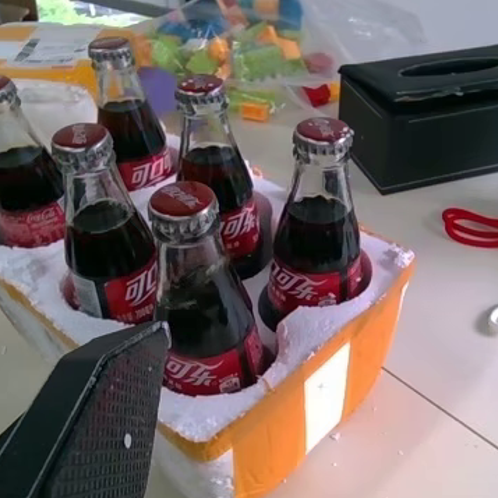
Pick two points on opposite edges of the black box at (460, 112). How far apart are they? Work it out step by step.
True size ~ 13.8 cm
Opposite edges: (452, 52), (469, 176)
Size in the image = sqrt((469 - 452)**2 + (176 - 52)**2) = 125 px
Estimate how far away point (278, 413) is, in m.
0.268
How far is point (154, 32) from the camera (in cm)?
68.9
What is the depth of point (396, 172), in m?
0.550
